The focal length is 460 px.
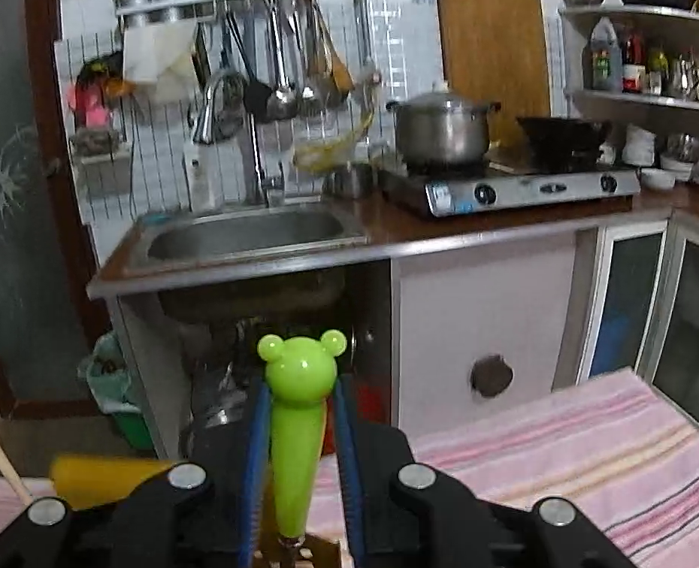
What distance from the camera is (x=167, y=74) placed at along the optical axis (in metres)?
1.067

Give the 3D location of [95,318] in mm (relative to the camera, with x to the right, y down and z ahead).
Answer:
(-857, 126, 1406)

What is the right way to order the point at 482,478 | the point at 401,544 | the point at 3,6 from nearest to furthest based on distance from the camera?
the point at 401,544, the point at 482,478, the point at 3,6

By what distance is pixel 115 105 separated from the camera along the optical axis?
116.7 centimetres

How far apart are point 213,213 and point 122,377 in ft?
1.685

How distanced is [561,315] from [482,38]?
927mm

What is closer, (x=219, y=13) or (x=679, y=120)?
(x=219, y=13)

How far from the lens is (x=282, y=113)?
1190mm

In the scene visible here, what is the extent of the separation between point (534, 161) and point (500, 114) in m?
0.330

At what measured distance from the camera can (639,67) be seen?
4.295ft

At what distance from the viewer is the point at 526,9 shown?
1.356 m

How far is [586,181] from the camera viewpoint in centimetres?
109.4

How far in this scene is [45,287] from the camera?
1333 mm

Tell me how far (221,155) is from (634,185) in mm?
1215

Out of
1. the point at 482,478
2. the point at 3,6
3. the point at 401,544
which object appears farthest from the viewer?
the point at 3,6

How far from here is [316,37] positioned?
1.206 metres

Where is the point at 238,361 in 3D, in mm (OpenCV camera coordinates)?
(-321, 227, 1319)

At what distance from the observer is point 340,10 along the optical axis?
4.065 feet

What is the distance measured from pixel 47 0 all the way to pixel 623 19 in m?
1.953

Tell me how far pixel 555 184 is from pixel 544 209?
0.072 m

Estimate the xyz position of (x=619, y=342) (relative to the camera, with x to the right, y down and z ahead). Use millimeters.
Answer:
(853, 186, 1272)

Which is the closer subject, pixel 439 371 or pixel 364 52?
pixel 439 371
